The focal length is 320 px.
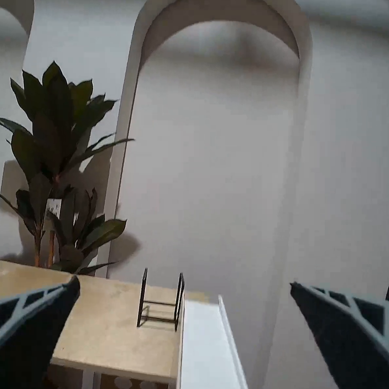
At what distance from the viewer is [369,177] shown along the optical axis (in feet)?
4.48

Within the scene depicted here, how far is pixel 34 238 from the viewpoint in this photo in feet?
4.20

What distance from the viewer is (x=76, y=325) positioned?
0.82 m

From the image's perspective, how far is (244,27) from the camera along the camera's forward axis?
1575mm

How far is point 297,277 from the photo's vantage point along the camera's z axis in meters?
1.37

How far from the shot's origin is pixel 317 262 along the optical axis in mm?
1366

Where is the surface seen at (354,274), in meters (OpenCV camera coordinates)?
(0.716, 0.357, 1.361)

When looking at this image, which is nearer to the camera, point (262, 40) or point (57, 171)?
point (57, 171)

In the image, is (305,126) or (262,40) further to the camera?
(262,40)

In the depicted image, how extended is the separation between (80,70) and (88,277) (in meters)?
0.91

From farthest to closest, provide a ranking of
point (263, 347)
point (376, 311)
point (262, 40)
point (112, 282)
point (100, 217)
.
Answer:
point (262, 40)
point (263, 347)
point (100, 217)
point (112, 282)
point (376, 311)

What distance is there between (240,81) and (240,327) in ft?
4.04

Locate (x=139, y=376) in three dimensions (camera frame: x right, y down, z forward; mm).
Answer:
(-120, 400, 663)

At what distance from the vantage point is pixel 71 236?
4.300ft

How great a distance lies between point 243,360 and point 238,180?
0.91 meters

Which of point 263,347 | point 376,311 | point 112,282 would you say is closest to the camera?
point 376,311

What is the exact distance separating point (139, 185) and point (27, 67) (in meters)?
0.76

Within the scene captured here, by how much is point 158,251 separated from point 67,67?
0.96 m

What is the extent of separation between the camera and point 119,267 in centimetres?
157.4

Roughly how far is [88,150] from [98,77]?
1.242ft

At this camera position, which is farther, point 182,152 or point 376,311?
point 182,152

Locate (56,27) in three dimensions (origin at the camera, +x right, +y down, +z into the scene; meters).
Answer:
(-0.643, -0.775, 1.397)

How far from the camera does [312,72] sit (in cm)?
137.9
